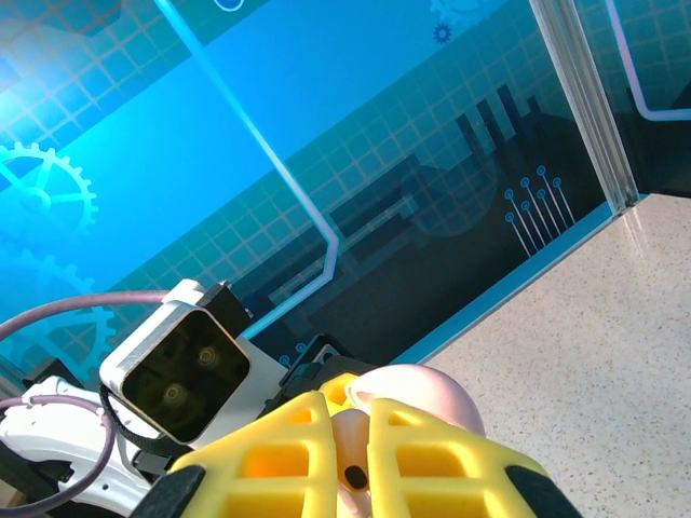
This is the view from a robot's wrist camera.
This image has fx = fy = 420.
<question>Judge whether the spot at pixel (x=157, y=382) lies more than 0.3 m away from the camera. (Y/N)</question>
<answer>N</answer>
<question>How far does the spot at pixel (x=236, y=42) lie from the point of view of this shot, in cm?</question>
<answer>59.9</answer>
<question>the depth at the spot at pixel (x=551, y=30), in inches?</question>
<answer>26.9</answer>
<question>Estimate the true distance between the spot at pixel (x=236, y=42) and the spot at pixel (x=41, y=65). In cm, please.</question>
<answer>25.6</answer>
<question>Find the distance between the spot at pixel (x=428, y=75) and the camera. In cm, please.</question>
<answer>67.4</answer>
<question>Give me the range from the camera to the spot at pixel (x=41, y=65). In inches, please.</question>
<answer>21.7</answer>
